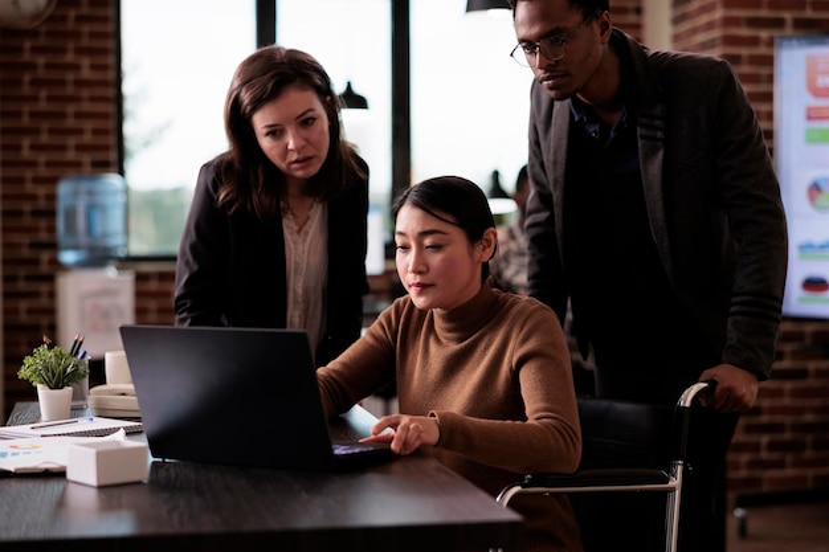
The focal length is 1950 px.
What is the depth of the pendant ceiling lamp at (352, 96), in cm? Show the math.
Opposite edges: (338, 97), (366, 97)
Physical size across the line of sight ~ 10.0 cm
Size in the image = 366 - 338 = 28 px
Depth = focal length * physical size / size in the image = 1950 * 10.0 / 28 = 696.4 cm
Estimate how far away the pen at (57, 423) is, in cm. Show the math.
Opposite edges: (29, 427), (93, 418)
Physical size across the line of sight ~ 12.9 cm
Size in the image = sqrt((93 - 29)**2 + (427 - 418)**2) = 65 px
Depth = focal length * physical size / size in the image = 1950 * 12.9 / 65 = 387.0 cm
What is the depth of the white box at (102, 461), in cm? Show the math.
Opposite edges: (66, 463), (148, 463)
Physical size across the line of sight ~ 13.8 cm
Size in the image = 148 - 66 = 82 px
Depth = focal length * physical size / size in the image = 1950 * 13.8 / 82 = 328.2 cm
